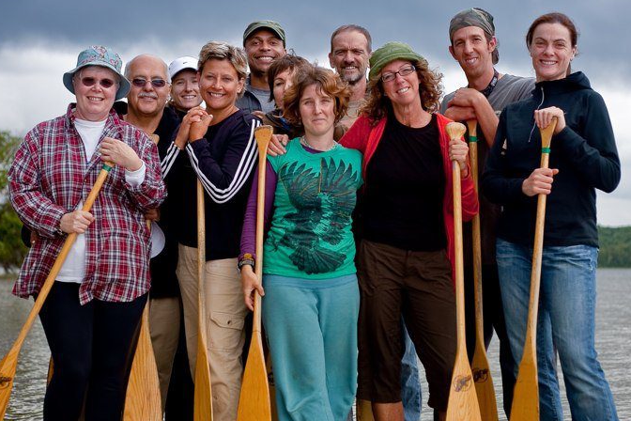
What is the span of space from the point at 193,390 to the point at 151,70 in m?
1.79

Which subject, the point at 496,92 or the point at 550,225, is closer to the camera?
the point at 550,225

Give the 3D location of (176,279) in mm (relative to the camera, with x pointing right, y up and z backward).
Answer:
(-767, -382, -4208)

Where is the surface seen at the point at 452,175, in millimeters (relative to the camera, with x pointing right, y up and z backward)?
(670, 173, -3731)

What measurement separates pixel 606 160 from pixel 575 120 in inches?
10.3

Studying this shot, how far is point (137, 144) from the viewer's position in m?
3.92

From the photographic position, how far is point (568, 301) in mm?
3489

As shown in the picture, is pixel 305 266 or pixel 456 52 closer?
pixel 305 266

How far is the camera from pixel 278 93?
13.8 feet

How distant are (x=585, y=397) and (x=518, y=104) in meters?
1.45

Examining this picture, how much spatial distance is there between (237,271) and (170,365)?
0.83 metres

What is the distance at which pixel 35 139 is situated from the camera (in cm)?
381

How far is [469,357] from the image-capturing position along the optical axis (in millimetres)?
3862

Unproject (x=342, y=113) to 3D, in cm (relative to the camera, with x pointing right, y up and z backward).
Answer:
(14, 50, -392)

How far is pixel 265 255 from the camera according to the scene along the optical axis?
12.4 ft

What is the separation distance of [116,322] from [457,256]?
170 centimetres

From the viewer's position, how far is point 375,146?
384cm

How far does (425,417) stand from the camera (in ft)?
35.4

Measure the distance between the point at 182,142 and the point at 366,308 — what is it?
4.28 ft

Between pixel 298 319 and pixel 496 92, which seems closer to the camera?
pixel 298 319

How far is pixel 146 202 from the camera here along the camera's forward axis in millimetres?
3836
